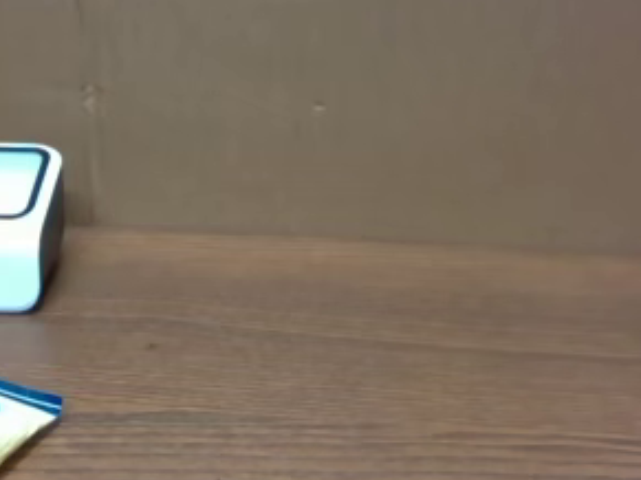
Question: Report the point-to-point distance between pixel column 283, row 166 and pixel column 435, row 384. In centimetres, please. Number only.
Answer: 25.5

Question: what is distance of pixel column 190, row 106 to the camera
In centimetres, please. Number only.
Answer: 60.1

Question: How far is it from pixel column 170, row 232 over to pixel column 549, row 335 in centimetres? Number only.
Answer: 32.2

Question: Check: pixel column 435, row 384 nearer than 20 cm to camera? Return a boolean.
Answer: False

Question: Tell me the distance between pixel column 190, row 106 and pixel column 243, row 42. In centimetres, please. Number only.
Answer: 6.9

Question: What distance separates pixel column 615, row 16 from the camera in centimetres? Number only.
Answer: 58.8

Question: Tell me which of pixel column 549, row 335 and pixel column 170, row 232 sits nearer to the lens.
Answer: pixel column 549, row 335

